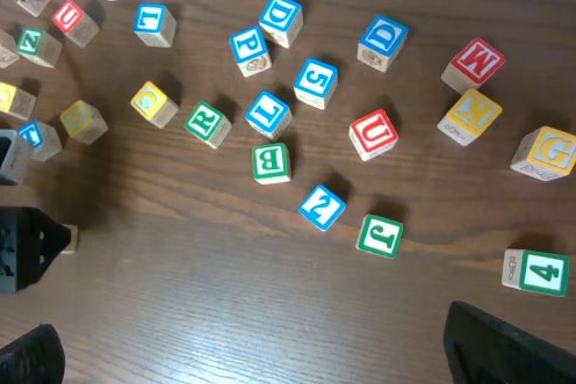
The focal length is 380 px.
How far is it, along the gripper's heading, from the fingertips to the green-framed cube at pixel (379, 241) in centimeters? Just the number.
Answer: 19.5
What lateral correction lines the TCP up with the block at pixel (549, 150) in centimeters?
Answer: right: 23.3
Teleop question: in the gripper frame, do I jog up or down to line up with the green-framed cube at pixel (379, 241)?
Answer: down
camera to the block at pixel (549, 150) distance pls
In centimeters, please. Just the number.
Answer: 28.2
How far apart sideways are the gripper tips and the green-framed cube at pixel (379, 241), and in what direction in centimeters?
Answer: right: 11.1
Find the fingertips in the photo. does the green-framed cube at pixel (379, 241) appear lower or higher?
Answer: higher
